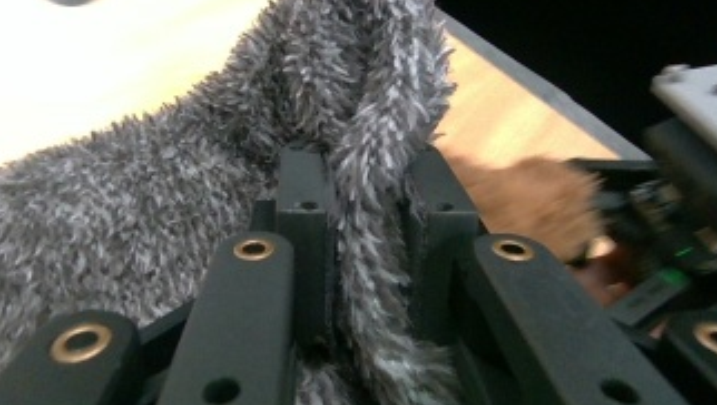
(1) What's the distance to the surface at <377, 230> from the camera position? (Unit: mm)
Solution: Around 93 mm.
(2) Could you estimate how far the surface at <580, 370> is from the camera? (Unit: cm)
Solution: Approximately 5.4 cm.
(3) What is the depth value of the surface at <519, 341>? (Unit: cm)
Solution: 6.1 cm or so.
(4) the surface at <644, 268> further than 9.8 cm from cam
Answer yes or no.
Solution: Yes
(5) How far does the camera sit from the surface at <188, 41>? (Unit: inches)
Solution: About 13.8 in.
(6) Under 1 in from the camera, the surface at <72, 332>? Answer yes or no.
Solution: No
